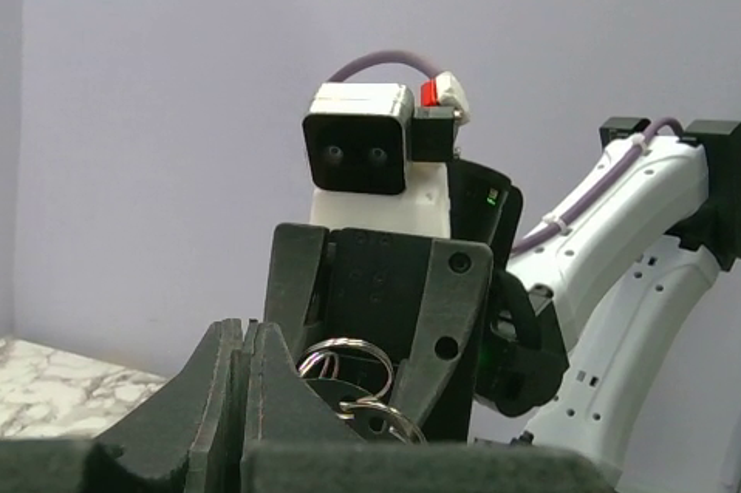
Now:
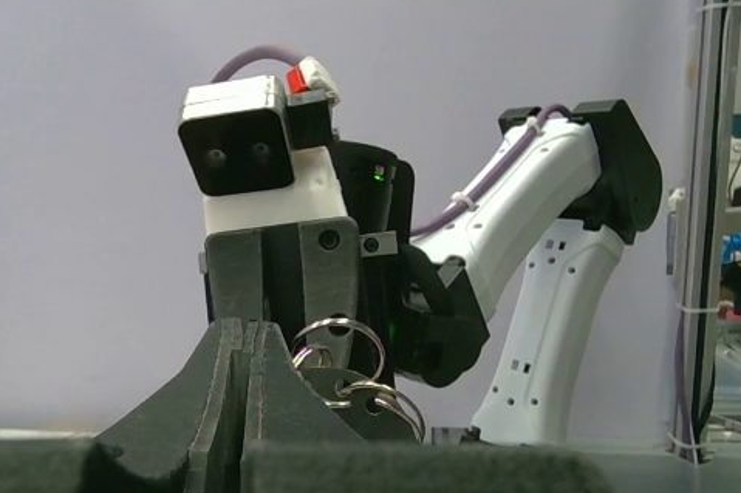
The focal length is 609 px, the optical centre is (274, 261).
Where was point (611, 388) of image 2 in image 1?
[674, 438]
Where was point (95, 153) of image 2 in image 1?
[198, 106]
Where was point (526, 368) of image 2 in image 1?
[593, 381]
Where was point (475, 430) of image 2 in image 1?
[527, 435]
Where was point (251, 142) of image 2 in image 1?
moved
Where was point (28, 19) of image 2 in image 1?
out of view
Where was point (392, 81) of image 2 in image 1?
[505, 82]
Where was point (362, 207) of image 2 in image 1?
moved
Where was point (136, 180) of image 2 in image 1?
[232, 138]
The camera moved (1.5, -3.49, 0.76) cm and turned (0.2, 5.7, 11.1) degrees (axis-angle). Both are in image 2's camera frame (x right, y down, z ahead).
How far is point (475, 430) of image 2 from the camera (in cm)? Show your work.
Match in image 1: (527, 435)
Lens distortion: small
Without the rotation = (527, 435) rotated by (-0.2, -5.7, -11.1) degrees = (487, 386)
Disparity in y = 386 - 430 = -44 px
Pixels from centre = 386 - 261 = 125 px
Depth = (focal length * move down - pixels from centre * move ahead) / disparity = (609 * (-3.49) - 125 * 0.76) / (-44) = (-2125.41 - 95) / (-44) = -2220.41 / (-44) = 50.5 cm
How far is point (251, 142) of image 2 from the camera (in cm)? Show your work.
Match in image 1: it moved, so can't triangulate
Estimated depth: about 23.8 cm
